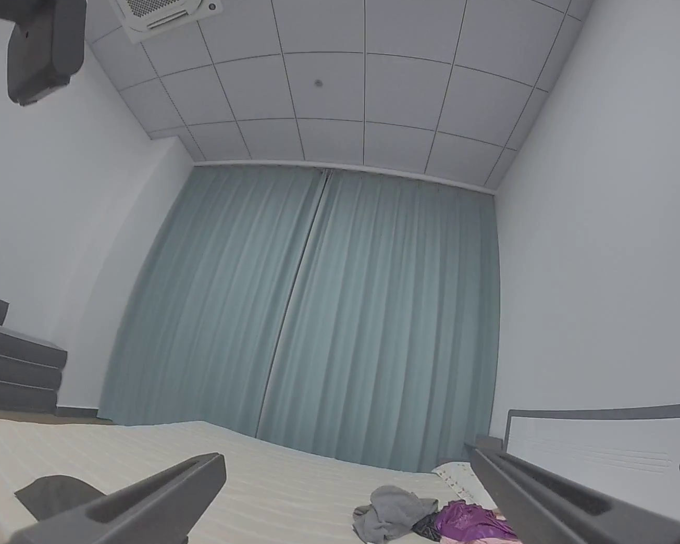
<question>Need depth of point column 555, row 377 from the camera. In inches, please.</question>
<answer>42.9 inches.</answer>
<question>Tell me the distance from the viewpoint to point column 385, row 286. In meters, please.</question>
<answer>2.122 meters.</answer>
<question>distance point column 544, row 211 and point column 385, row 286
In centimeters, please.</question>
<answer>127.0 centimeters.</answer>
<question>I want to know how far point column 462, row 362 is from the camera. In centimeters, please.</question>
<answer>182.0 centimeters.</answer>
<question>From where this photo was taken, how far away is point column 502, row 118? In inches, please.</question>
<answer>72.1 inches.</answer>
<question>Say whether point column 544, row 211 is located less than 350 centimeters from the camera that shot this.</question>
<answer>Yes.</answer>
